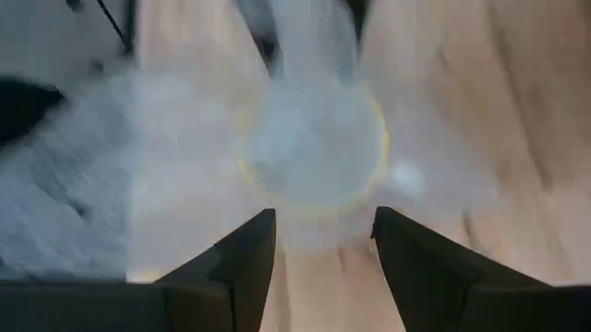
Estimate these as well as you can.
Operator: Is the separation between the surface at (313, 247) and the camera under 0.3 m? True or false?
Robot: true
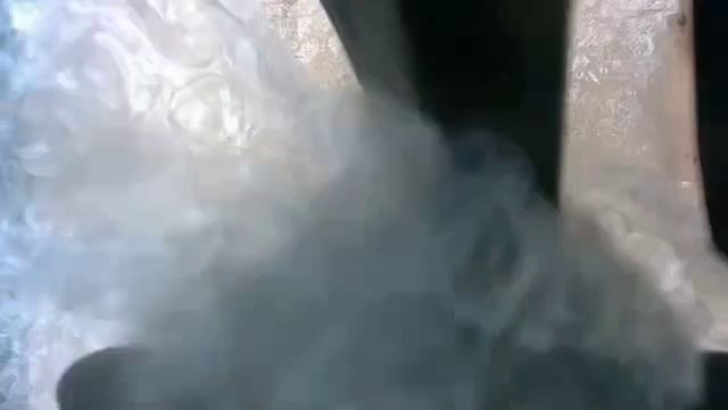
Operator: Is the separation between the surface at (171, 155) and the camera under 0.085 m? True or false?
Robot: false
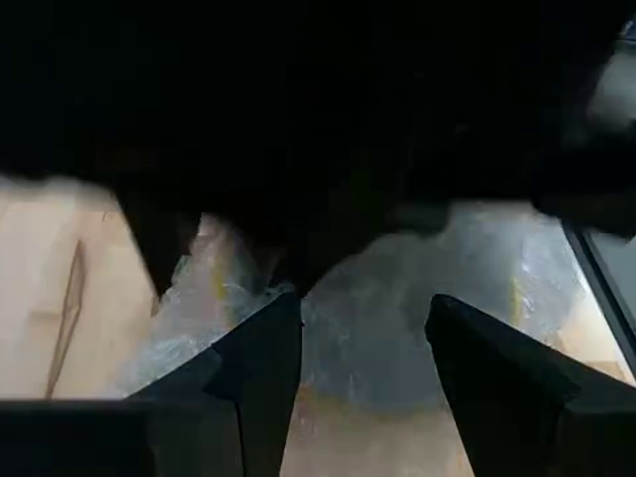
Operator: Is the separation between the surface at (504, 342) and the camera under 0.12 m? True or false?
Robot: true
